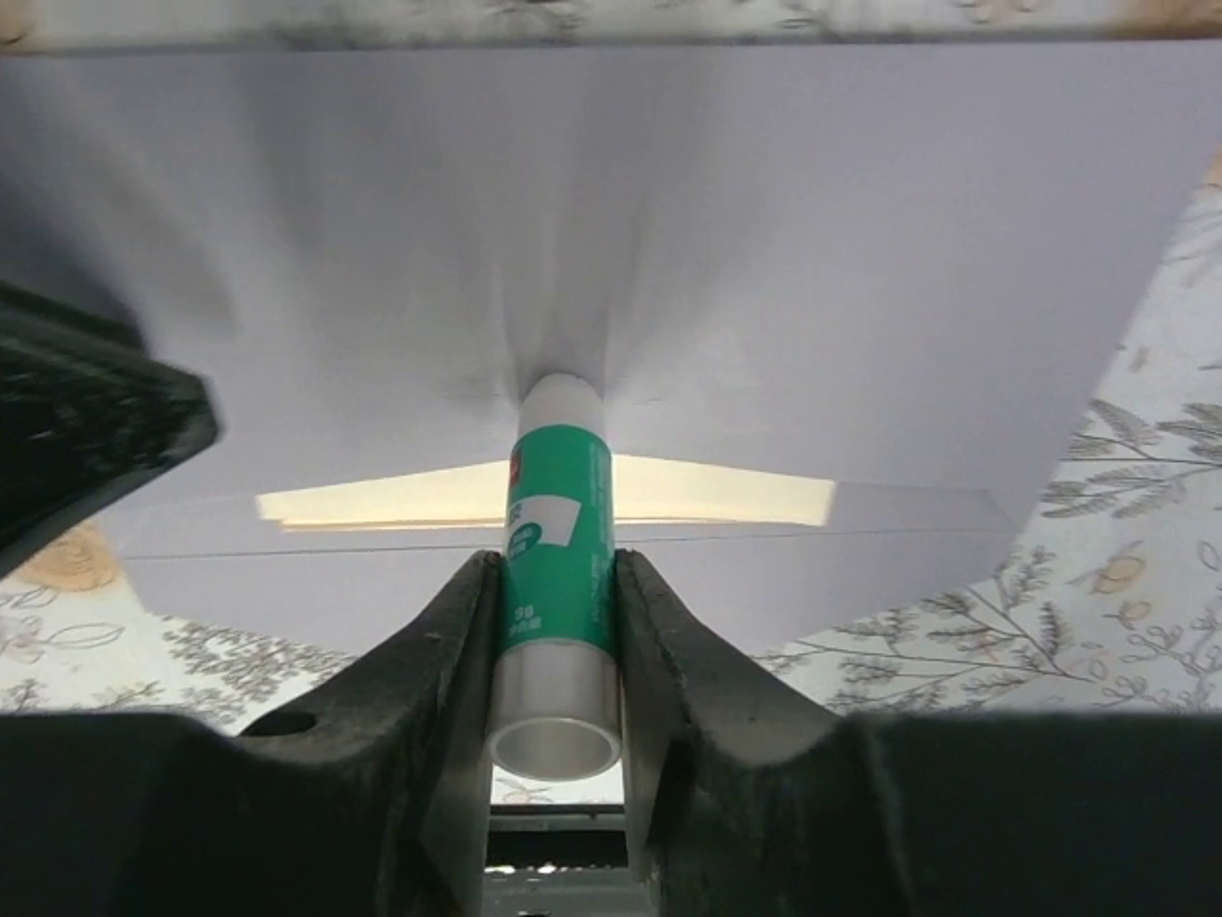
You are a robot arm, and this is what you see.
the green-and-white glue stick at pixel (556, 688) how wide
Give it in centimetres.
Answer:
1.7 cm
